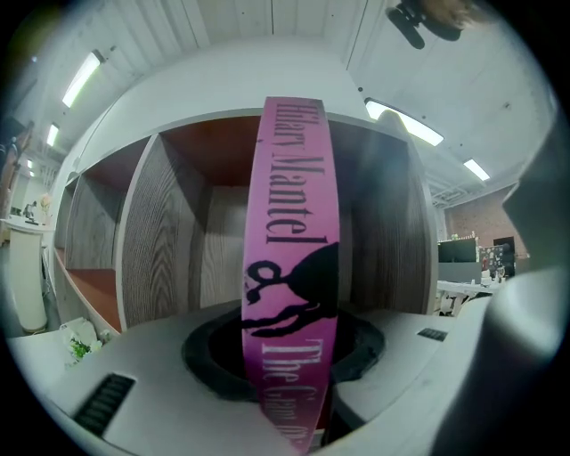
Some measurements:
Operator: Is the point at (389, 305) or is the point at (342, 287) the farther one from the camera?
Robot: The point at (342, 287)
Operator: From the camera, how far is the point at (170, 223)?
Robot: 13.0 cm
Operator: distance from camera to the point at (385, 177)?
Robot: 12.6 cm
